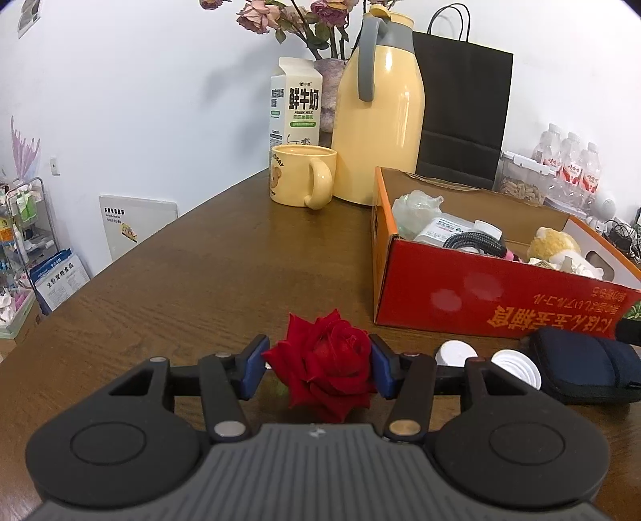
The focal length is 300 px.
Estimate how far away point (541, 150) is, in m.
0.494
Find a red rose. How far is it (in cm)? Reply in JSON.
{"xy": [323, 363], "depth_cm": 12.4}
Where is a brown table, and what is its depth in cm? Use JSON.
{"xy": [208, 261], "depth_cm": 27.6}
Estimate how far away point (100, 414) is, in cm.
5.3
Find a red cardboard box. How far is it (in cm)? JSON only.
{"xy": [481, 297], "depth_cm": 18.5}
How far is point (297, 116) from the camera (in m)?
0.473
